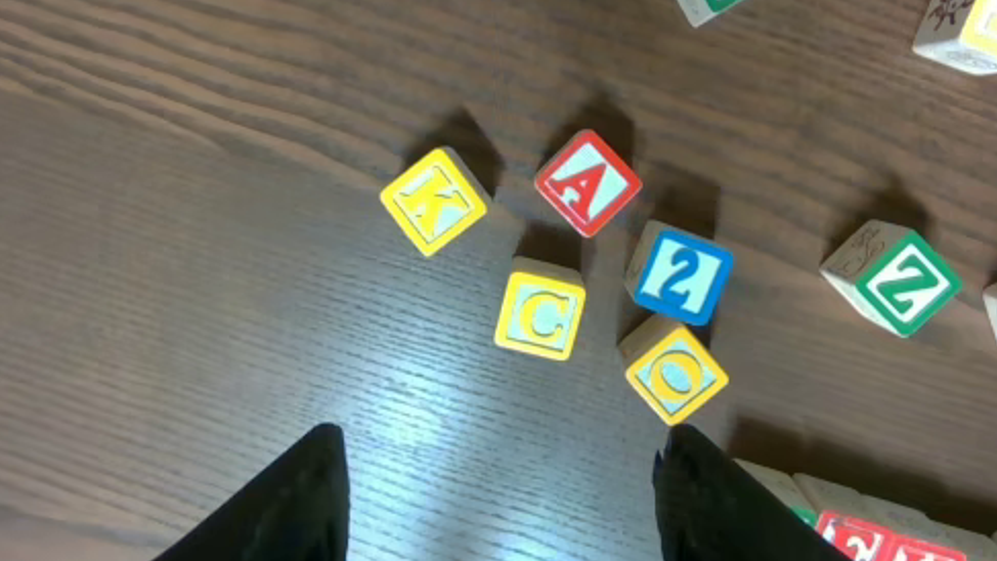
the yellow cube @ (435,199) left-right offset	2.2 cm to the left
the yellow cube @ (435,199) distance to camera	24.7 cm
